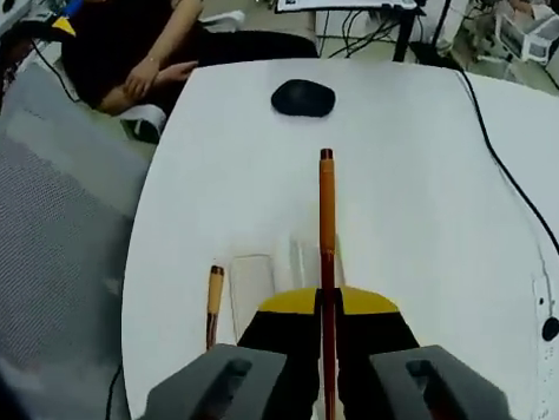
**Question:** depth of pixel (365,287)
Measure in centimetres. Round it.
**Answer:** 25 cm

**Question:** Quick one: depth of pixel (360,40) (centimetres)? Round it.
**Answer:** 161 cm

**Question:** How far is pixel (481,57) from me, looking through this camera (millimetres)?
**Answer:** 1356 mm

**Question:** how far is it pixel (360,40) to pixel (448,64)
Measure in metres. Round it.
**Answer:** 0.75 m

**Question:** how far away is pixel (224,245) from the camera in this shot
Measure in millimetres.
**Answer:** 295 mm

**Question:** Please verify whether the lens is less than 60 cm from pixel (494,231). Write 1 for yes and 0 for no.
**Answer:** 1

